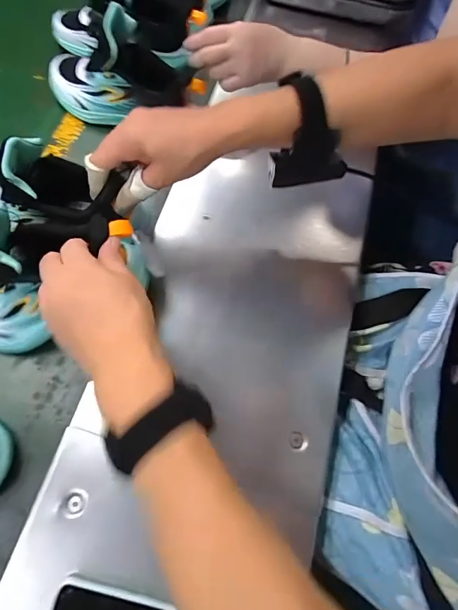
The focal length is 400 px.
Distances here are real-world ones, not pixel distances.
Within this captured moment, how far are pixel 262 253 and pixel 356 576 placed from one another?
12.53 inches

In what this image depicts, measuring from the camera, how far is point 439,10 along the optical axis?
20.38 inches

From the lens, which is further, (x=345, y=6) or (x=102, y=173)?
(x=345, y=6)

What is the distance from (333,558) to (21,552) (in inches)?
10.94

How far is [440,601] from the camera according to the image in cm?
37.5

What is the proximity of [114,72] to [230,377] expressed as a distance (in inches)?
15.43

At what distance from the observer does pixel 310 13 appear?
0.580m

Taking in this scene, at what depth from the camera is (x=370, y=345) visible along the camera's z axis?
1.586ft

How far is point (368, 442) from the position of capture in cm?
43.3

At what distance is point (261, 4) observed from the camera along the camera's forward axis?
582mm

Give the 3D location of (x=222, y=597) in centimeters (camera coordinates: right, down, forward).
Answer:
(-0.4, 12.8, 20.4)

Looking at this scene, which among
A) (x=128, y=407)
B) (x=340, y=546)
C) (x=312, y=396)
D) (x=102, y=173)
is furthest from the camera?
(x=312, y=396)

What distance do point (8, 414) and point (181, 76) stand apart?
0.426 meters

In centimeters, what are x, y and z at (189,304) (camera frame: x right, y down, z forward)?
(-5.0, -0.5, 49.6)

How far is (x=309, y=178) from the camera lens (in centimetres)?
38.1

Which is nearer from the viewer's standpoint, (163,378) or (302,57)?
(163,378)

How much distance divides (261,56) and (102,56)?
20.7cm

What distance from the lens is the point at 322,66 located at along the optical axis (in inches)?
17.38

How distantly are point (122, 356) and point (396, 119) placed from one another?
0.274 m

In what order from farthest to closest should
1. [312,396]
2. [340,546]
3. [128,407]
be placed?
[312,396]
[340,546]
[128,407]

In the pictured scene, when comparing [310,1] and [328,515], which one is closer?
[328,515]

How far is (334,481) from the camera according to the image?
42.8 centimetres

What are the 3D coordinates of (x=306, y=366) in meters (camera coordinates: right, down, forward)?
(0.092, 0.069, 0.516)
